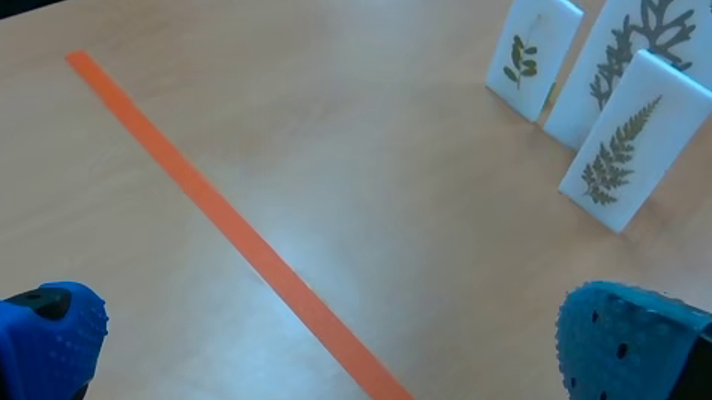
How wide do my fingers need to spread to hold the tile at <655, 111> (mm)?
53
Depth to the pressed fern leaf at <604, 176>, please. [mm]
393
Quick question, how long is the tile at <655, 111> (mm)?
104
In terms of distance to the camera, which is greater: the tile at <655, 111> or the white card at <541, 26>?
white card
